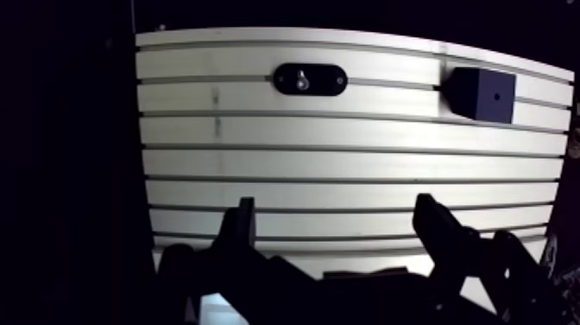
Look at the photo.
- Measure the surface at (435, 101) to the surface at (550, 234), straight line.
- 445 millimeters
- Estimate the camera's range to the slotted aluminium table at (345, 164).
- 496 millimeters
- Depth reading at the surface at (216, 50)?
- 447 millimeters
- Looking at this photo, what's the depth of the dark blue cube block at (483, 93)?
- 392 millimeters
